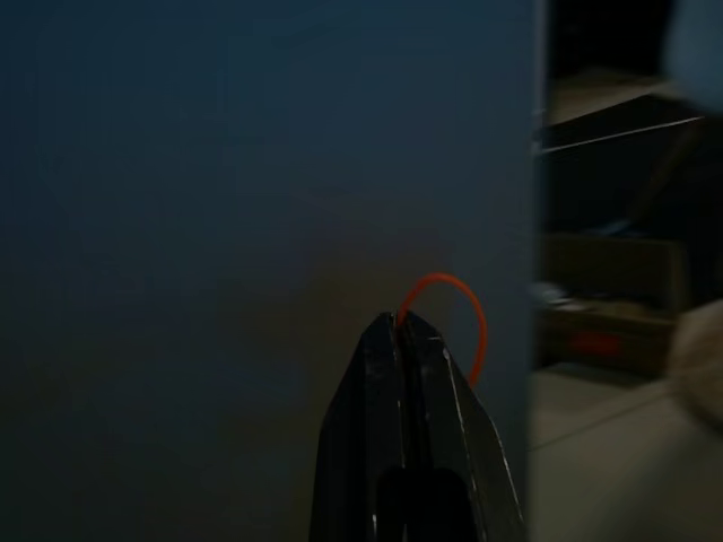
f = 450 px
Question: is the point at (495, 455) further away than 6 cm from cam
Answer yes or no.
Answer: yes

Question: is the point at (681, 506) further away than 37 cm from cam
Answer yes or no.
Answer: yes

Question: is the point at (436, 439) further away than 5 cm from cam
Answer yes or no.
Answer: yes

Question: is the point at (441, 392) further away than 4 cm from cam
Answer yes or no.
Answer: yes

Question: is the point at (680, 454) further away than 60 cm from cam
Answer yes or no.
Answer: yes

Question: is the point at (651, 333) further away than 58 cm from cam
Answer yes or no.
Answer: yes

